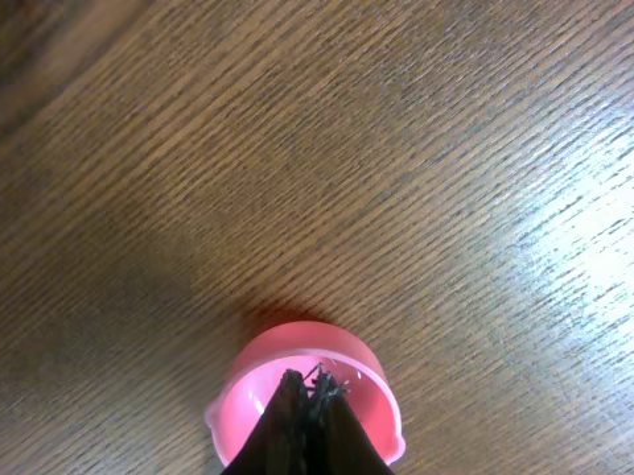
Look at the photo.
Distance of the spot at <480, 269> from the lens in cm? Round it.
around 12 centimetres
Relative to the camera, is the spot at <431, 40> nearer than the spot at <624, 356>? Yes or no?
yes
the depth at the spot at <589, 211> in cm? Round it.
around 12 centimetres
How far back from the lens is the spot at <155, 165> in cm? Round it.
around 11 centimetres
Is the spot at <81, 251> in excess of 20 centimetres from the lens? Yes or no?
no
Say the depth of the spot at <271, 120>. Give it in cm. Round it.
around 11 centimetres
